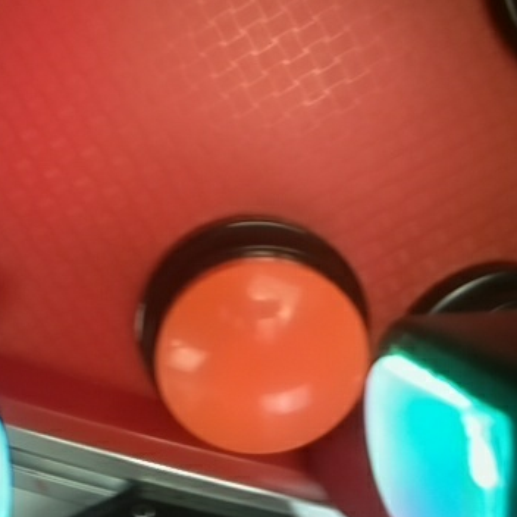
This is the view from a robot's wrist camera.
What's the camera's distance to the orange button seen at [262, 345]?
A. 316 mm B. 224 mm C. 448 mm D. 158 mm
D
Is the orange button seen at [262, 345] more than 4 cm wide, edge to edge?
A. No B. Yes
B
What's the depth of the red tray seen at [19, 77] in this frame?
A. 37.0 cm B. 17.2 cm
B
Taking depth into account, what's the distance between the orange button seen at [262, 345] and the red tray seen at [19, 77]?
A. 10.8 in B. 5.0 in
B
